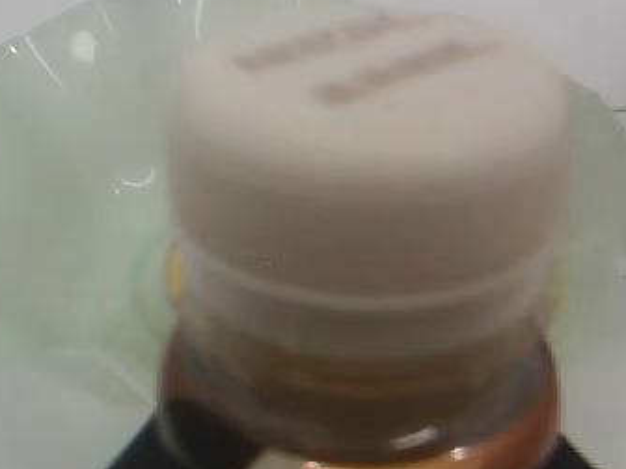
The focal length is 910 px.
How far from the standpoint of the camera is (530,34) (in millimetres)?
453

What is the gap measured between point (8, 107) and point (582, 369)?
0.650ft

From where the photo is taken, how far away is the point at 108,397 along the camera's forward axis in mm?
257

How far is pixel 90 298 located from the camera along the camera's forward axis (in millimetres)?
285

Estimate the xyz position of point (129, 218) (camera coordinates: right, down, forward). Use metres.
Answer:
(-0.064, -0.006, 0.320)

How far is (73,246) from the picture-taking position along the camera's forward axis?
29.8 centimetres

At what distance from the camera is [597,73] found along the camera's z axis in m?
0.425

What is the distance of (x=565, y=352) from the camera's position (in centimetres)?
28.1

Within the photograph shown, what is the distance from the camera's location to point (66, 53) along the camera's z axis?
1.052 ft

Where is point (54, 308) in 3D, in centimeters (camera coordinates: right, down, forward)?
(-7.7, 2.2, 27.9)

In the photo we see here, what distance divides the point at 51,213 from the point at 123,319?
0.045 metres

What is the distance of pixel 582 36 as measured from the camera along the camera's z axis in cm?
45.4

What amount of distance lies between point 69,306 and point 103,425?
4.6 centimetres

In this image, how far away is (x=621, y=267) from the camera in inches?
12.40

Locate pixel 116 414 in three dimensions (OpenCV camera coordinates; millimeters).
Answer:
(-53, 49, 253)
